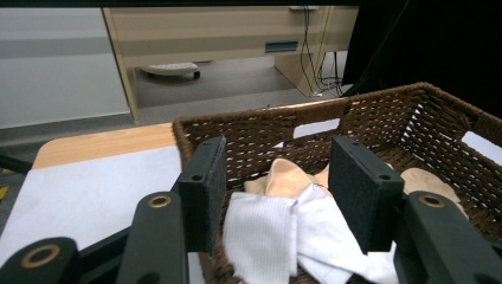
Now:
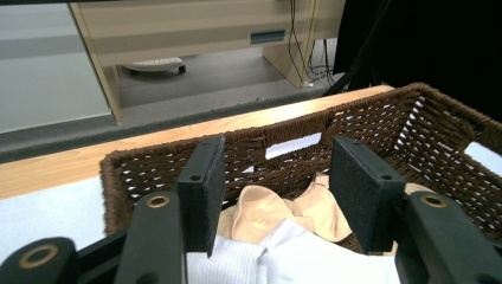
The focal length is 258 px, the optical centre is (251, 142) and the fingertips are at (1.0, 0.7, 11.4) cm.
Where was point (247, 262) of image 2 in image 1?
[282, 209]
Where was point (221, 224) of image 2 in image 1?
[255, 188]
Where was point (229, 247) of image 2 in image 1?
[266, 200]
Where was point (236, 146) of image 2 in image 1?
[272, 122]
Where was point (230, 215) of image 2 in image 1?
[262, 183]
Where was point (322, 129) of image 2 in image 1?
[341, 115]
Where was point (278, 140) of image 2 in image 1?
[305, 121]
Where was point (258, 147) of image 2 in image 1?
[289, 125]
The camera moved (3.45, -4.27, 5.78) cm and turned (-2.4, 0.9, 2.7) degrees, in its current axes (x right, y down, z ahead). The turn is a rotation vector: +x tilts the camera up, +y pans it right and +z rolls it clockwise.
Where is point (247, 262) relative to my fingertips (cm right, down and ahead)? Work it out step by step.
In image 1: (282, 209)
Lens distortion: small
Without the rotation = (282, 209) rotated by (2.4, -0.9, -2.7) degrees = (280, 196)
Shift in y = 196 - 262 = -66 px
Pixels from centre = 196 - 142 = 54 px
Depth = (focal length × move down - pixels from centre × move ahead) / shift = (258 × (-4.27) - 54 × 5.78) / (-66) = (-1101.66 - 312.12) / (-66) = -1413.78 / (-66) = 21.4 cm
Right of the camera ≈ -0.4 cm
Down from the camera ≈ 10.1 cm
From the fingertips = (right, down, depth) - fingertips = (-0.4, 10.1, 21.4) - (1.0, 0.7, 11.4) = (-1.4, 9.4, 10.0) cm
Between the fingers? no
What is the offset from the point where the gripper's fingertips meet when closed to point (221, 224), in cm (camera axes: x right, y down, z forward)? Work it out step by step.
In image 1: (255, 188)
Lens distortion: small
Without the rotation = (255, 188) rotated by (2.4, -0.9, -2.7) degrees = (253, 177)
Shift in y = 177 - 224 = -47 px
Pixels from centre = 177 - 142 = 35 px
Depth = (focal length × move down - pixels from centre × move ahead) / shift = (258 × (-4.27) - 35 × 5.78) / (-47) = (-1101.66 - 202.3) / (-47) = -1303.96 / (-47) = 27.7 cm
Right of the camera = (x - centre x) × depth / focal length = (221 - 251) × 27.7 / 258 = -3.2 cm
Down from the camera = (y - centre y) × depth / focal length = (224 - 142) × 27.7 / 258 = 8.8 cm
From the fingertips = (right, down, depth) - fingertips = (-3.2, 8.8, 27.7) - (1.0, 0.7, 11.4) = (-4.2, 8.1, 16.3) cm
Between the fingers? no
